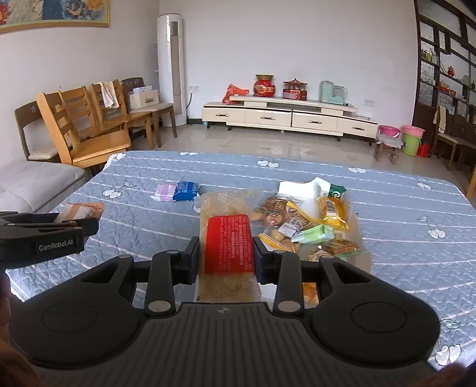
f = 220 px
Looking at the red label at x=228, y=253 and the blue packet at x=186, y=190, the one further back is the blue packet.
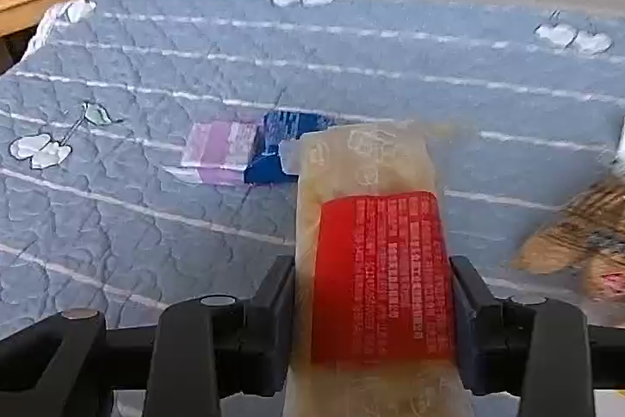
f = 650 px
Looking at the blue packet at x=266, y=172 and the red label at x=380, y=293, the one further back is the blue packet.
